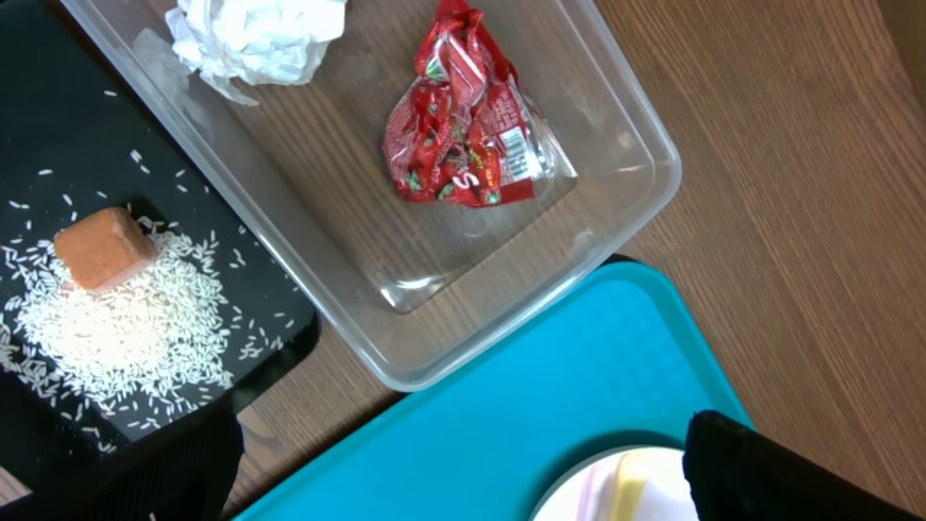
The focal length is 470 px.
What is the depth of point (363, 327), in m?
0.236
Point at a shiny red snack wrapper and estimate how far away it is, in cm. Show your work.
Position in the image: (465, 157)
Edge pixels: (425, 41), (483, 206)
Size in the image = √((483 − 425)² + (206 − 41)²) = 175 px
Real size ≈ 10.2 cm
Distance from the camera = focal length × real size / size in the image = 470 × 10.2 / 175 = 27.4 cm
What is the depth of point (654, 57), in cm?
32.8
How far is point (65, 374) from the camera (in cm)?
28.9
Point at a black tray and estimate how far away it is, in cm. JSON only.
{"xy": [75, 129], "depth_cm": 27.2}
